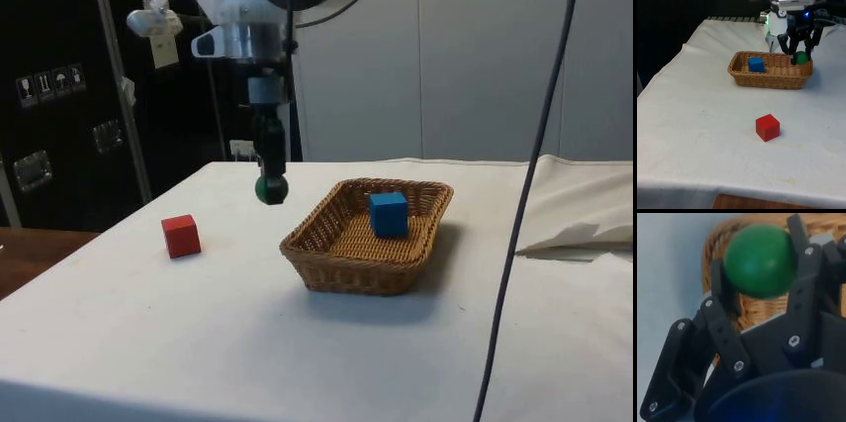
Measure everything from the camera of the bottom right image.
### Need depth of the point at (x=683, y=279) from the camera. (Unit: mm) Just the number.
427

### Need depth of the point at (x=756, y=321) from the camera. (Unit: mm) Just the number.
440

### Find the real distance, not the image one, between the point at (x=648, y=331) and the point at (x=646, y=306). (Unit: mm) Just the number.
36

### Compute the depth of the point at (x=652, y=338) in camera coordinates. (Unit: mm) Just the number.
483

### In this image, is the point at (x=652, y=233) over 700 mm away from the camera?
No.

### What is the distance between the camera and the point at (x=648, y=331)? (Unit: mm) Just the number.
476

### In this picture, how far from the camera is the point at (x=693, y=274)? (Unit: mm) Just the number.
424

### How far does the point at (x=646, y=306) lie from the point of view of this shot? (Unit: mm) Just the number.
453

